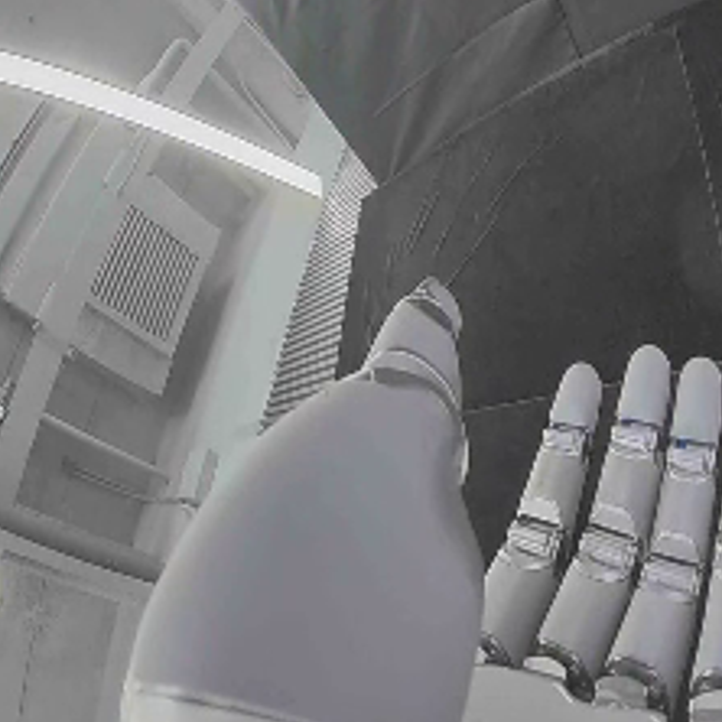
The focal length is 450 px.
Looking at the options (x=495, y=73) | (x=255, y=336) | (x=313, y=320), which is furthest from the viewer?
(x=255, y=336)

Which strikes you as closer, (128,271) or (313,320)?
(313,320)

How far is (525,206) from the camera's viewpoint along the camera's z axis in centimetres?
93.0

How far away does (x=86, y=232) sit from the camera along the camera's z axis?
1772mm

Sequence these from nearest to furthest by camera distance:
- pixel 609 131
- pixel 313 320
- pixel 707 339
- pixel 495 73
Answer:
pixel 707 339 → pixel 609 131 → pixel 495 73 → pixel 313 320

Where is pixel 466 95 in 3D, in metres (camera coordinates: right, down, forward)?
(0.287, -0.619, 1.170)

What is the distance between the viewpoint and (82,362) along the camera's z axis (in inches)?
76.53

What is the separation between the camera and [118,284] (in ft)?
6.401

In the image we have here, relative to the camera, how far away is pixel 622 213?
0.737 meters

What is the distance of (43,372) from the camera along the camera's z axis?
154.8cm

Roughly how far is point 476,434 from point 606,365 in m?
0.267

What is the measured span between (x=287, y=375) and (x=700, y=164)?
1296 mm

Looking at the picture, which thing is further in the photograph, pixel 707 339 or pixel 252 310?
pixel 252 310

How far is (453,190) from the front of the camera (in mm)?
1144

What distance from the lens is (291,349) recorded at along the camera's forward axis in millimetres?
1571

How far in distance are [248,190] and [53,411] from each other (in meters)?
1.376

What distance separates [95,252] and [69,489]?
89.0cm

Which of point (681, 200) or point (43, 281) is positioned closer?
point (681, 200)

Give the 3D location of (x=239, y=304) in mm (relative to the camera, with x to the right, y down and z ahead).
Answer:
(-610, -231, 2177)

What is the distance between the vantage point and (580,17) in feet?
2.928

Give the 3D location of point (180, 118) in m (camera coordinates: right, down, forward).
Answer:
(-0.723, -0.760, 1.601)

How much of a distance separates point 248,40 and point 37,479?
2153 mm

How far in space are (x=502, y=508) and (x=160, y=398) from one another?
190.3 centimetres
